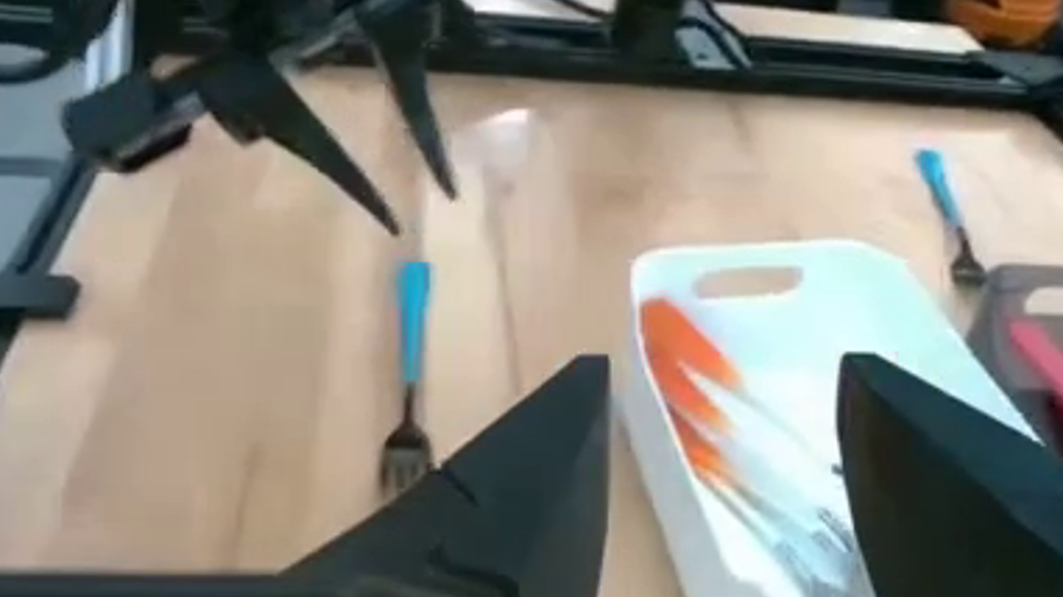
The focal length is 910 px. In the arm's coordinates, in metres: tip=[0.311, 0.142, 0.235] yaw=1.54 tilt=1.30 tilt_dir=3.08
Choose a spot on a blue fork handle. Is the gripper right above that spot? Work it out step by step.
Blue fork handle: at (417, 271)
Spot straight below the gripper: below the image
Error right in the image ≈ -0.101 m
Error up in the image ≈ 0.305 m
Image right, in the arm's axes = (cos(yaw), sin(yaw)) = (cos(1.54), sin(1.54)) = (0.031, 1.000)
Image up, in the arm's axes = (-sin(yaw), cos(yaw)) = (-1.000, 0.031)
Move = error right × image right + error up × image up = -0.101 × (0.031, 1.000) + 0.305 × (-1.000, 0.031) = (-0.308, -0.092) m
Goal = tip + move = (0.311, 0.142) + (-0.308, -0.092) = (0.003, 0.050) m
Length of the move = √((-0.308)² + (-0.092)²) = 0.321 m
Lined up (within 0.02 m)? 0.321 ≥ 0.02, so no
